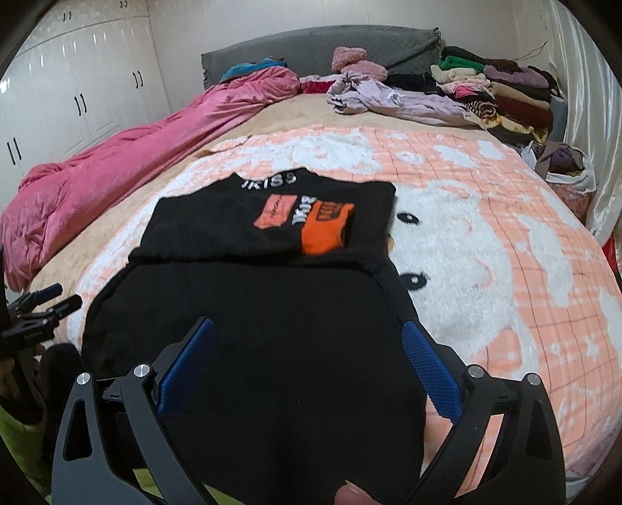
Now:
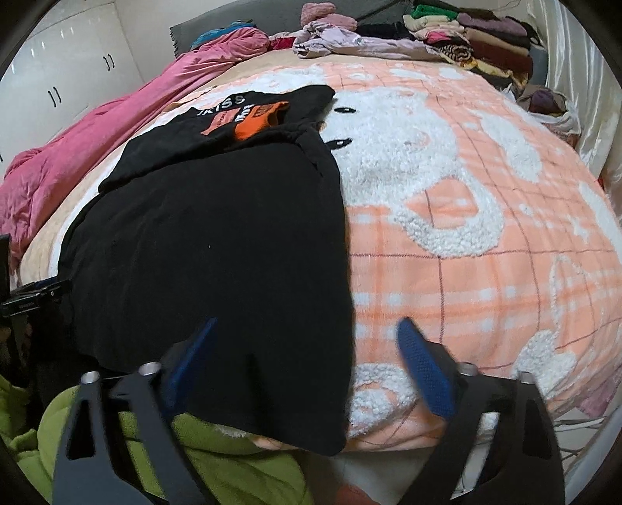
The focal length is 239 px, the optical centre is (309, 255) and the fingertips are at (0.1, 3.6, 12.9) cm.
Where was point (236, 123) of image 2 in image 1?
[299, 226]
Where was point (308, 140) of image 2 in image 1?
[388, 280]
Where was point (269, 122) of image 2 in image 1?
[342, 240]
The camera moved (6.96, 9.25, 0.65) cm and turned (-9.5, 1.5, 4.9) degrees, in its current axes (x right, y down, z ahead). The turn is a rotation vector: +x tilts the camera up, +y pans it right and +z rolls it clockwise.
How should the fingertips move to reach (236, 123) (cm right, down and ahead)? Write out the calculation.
In image 1: (299, 226)
Lens distortion: too large to triangulate
Estimated depth ~ 25.9 cm
Right of the camera ~ -9.3 cm
Down from the camera ~ -16.8 cm
Offset = (right, down, depth) - fingertips = (-9.3, -16.8, 25.9) - (0.1, 3.6, 12.9) = (-9.4, -20.4, 13.0) cm
Between the fingers? no
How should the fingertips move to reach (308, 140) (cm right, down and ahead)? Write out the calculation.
In image 1: (388, 280)
Lens distortion: too large to triangulate
Estimated depth ~ 20.9 cm
Right of the camera ~ -0.1 cm
Down from the camera ~ -11.0 cm
Offset = (right, down, depth) - fingertips = (-0.1, -11.0, 20.9) - (0.1, 3.6, 12.9) = (-0.2, -14.6, 8.0) cm
Between the fingers? no
